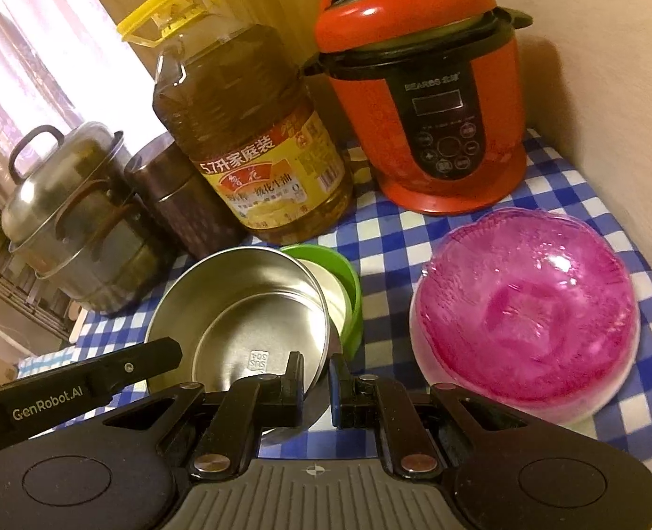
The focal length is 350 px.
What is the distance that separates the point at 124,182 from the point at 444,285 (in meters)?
0.457

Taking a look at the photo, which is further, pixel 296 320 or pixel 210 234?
pixel 210 234

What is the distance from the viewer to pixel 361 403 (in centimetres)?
9.1

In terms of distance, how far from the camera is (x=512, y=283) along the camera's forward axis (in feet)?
0.953

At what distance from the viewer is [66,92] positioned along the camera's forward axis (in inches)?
42.61

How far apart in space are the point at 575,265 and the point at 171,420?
0.318 metres

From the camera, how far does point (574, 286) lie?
25.4 centimetres

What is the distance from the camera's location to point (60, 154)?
394 millimetres

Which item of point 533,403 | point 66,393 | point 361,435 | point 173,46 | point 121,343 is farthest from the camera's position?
point 121,343

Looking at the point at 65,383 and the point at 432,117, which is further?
the point at 432,117

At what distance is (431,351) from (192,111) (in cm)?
31.8

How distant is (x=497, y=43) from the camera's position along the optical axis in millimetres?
241

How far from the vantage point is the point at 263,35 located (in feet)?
1.025

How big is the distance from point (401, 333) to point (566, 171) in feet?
0.972

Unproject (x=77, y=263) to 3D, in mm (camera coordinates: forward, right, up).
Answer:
(435, -372, 6)

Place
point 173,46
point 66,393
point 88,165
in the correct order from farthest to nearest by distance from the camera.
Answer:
point 88,165 → point 173,46 → point 66,393

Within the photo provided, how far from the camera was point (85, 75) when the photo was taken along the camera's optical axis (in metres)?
1.055

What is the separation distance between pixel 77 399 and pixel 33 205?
457mm

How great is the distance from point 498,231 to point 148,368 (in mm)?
300

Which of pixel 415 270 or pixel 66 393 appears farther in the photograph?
pixel 415 270

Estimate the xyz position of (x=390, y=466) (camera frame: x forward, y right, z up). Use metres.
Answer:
(0.056, 0.012, -0.037)

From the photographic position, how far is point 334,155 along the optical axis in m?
0.425

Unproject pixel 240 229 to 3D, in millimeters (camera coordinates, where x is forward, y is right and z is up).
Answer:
(534, -133, 56)
